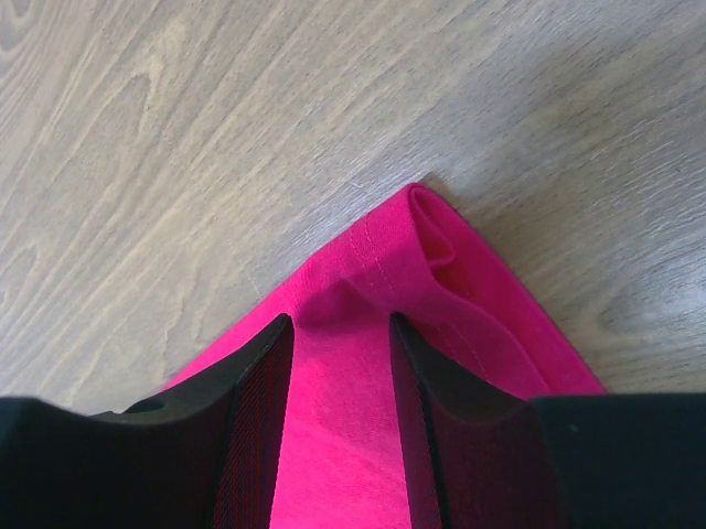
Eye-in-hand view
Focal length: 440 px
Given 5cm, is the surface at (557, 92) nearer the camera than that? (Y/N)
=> N
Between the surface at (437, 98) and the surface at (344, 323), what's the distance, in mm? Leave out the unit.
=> 84
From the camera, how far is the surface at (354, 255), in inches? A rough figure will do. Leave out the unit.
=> 6
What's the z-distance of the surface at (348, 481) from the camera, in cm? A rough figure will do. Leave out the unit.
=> 20
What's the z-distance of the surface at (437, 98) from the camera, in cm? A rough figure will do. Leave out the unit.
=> 13
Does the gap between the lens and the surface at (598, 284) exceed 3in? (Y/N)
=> Y
